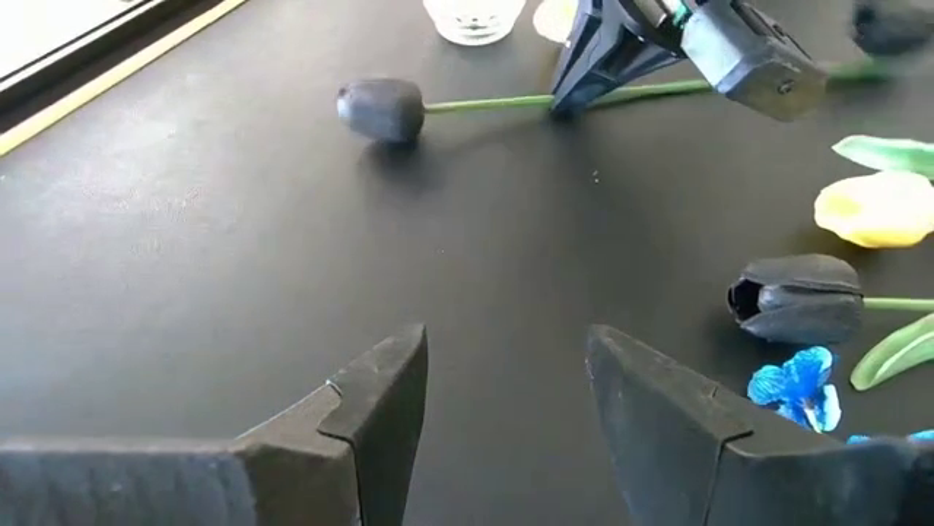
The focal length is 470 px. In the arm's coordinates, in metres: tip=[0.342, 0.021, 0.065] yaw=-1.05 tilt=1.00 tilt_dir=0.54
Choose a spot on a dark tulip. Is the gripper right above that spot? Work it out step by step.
Dark tulip: at (796, 294)
Spot straight below the gripper: (506, 442)
Error right in the picture ~ 0.103 m
Error up in the picture ~ 0.041 m
Picture right, in the arm's axes = (cos(yaw), sin(yaw)) = (cos(-1.05), sin(-1.05)) = (0.498, -0.867)
Picture up, in the arm's axes = (-sin(yaw), cos(yaw)) = (0.867, 0.498)
Move = error right * picture right + error up * picture up = 0.103 * (0.498, -0.867) + 0.041 * (0.867, 0.498) = (0.087, -0.069) m
Target = tip + move = (0.342, 0.021) + (0.087, -0.069) = (0.429, -0.048) m
Length of the move = sqrt(0.087**2 + (-0.069)**2) = 0.111 m
Lined up (within 0.02 m)? 0.111 >= 0.02, so no
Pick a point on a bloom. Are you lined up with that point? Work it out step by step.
Bloom: at (790, 386)
Spot straight below the gripper: (506, 442)
Error right in the picture ~ 0.101 m
Error up in the picture ~ 0.015 m
Picture right, in the arm's axes = (cos(yaw), sin(yaw)) = (cos(-1.05), sin(-1.05)) = (0.498, -0.867)
Picture up, in the arm's axes = (-sin(yaw), cos(yaw)) = (0.867, 0.498)
Move = error right * picture right + error up * picture up = 0.101 * (0.498, -0.867) + 0.015 * (0.867, 0.498) = (0.063, -0.080) m
Target = tip + move = (0.342, 0.021) + (0.063, -0.080) = (0.405, -0.059) m
Length of the move = sqrt(0.063**2 + (-0.080)**2) = 0.102 m
Lined up (within 0.02 m)? 0.102 >= 0.02, so no
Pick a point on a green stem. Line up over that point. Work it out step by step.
Green stem: at (883, 304)
Spot straight below the gripper: (506, 442)
Error right in the picture ~ 0.157 m
Error up in the picture ~ 0.052 m
Picture right, in the arm's axes = (cos(yaw), sin(yaw)) = (cos(-1.05), sin(-1.05)) = (0.498, -0.867)
Picture up, in the arm's axes = (-sin(yaw), cos(yaw)) = (0.867, 0.498)
Move = error right * picture right + error up * picture up = 0.157 * (0.498, -0.867) + 0.052 * (0.867, 0.498) = (0.123, -0.110) m
Target = tip + move = (0.342, 0.021) + (0.123, -0.110) = (0.465, -0.089) m
Length of the move = sqrt(0.123**2 + (-0.110)**2) = 0.165 m
Lined up to begin with (within 0.02 m)? 0.165 >= 0.02, so no
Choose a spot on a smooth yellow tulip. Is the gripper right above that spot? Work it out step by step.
Smooth yellow tulip: at (873, 209)
Spot straight below the gripper: (506, 442)
Error right in the picture ~ 0.152 m
Error up in the picture ~ 0.082 m
Picture right, in the arm's axes = (cos(yaw), sin(yaw)) = (cos(-1.05), sin(-1.05)) = (0.498, -0.867)
Picture up, in the arm's axes = (-sin(yaw), cos(yaw)) = (0.867, 0.498)
Move = error right * picture right + error up * picture up = 0.152 * (0.498, -0.867) + 0.082 * (0.867, 0.498) = (0.147, -0.091) m
Target = tip + move = (0.342, 0.021) + (0.147, -0.091) = (0.489, -0.070) m
Length of the move = sqrt(0.147**2 + (-0.091)**2) = 0.173 m
Lined up (within 0.02 m)? 0.173 >= 0.02, so no
